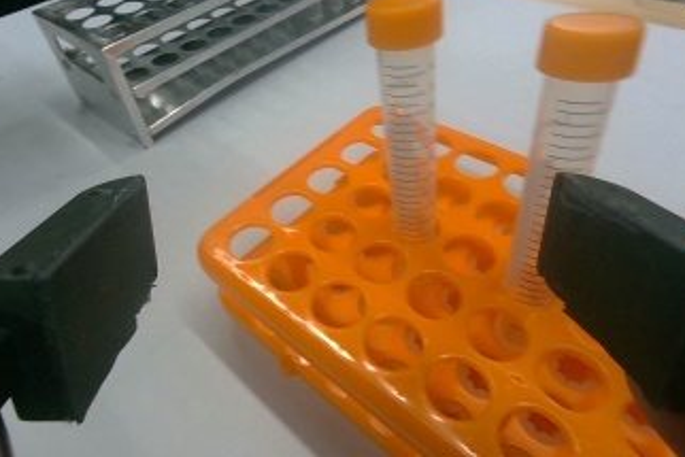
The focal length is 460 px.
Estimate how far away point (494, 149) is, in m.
0.20
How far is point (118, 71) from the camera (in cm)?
27.3
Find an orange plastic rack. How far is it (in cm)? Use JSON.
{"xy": [462, 373], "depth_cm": 13.5}
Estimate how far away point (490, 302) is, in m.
0.15
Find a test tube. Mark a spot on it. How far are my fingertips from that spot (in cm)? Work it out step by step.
Where the fingertips would meet: pixel (350, 228), depth ≈ 11.2 cm
Test tube: pixel (592, 41), depth ≈ 10.0 cm
Ahead = object depth - fingertip depth = 10.0 - 11.2 = -1.2 cm
Right of the fingertips ≈ 5.2 cm
Down from the fingertips ≈ -4.1 cm
Distance = √(ahead² + right² + down²) = √((-1.2)² + 5.2² + (-4.1)²) = 6.7 cm
